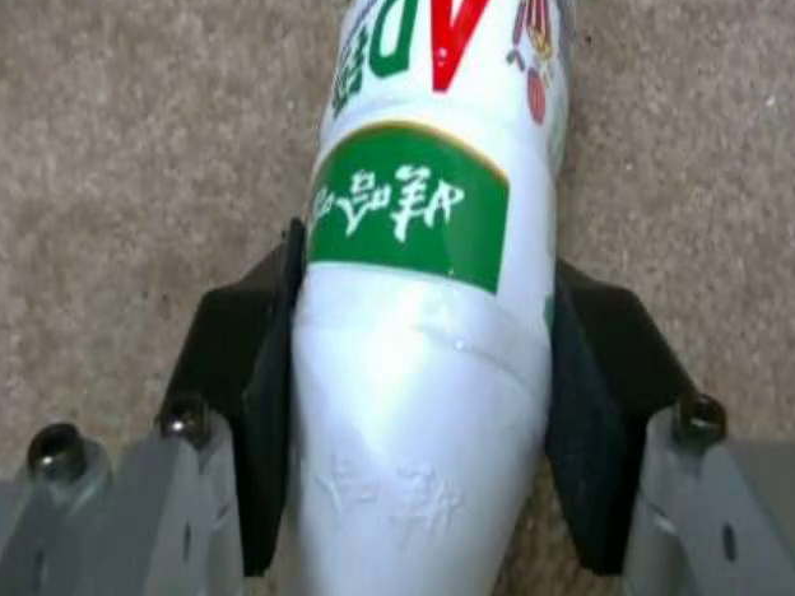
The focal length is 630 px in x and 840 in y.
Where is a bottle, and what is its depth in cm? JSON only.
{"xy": [423, 312], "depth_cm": 10.1}
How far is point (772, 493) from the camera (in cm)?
6.9
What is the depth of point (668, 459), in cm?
8.2
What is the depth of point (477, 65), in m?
0.115
